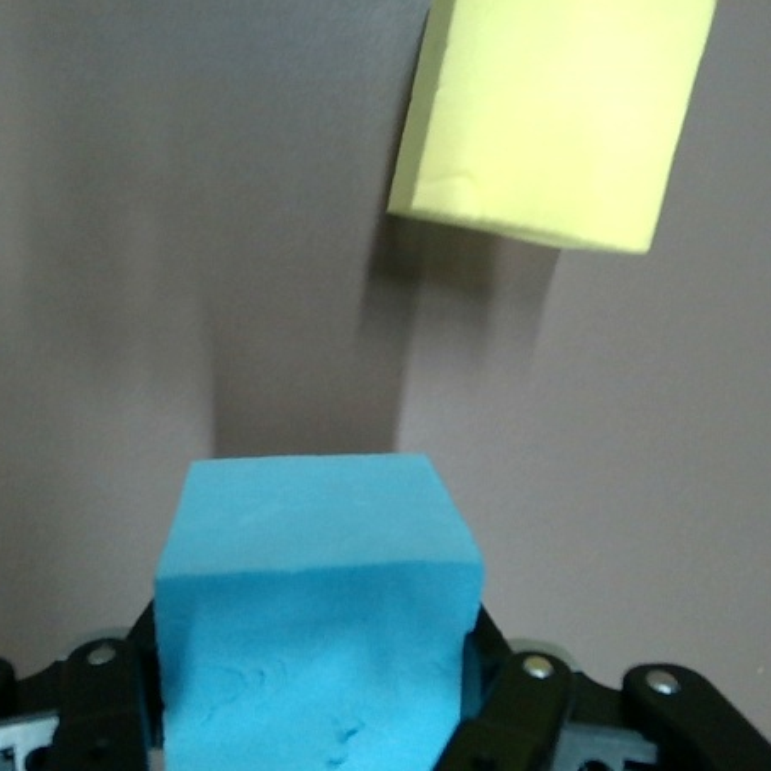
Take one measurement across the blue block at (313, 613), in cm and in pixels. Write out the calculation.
Physical size ≈ 5.8 cm
Opposite edges: (155, 613), (476, 613)
Size in the image = 476 − 155 = 321 px
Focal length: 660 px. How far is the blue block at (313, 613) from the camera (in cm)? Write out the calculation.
Distance = focal length × physical size ÷ size in the image = 660 × 5.8 ÷ 321 = 11.9 cm
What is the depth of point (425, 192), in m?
0.15
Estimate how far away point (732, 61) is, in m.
0.21
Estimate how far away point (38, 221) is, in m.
0.20
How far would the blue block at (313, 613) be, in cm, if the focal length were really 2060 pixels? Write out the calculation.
Distance = focal length × physical size ÷ size in the image = 2060 × 5.8 ÷ 321 = 37.2 cm
